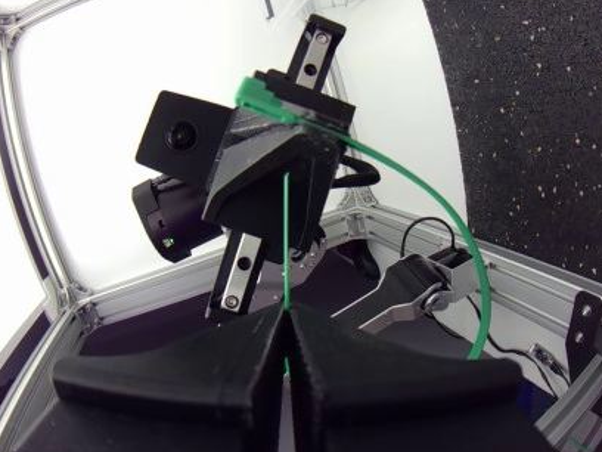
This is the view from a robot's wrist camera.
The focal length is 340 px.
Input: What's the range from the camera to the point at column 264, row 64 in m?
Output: 0.705 m.
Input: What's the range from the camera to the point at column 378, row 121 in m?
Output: 0.652 m.
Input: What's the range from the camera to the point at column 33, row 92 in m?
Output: 0.541 m.
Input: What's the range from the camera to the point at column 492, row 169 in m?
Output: 0.399 m.
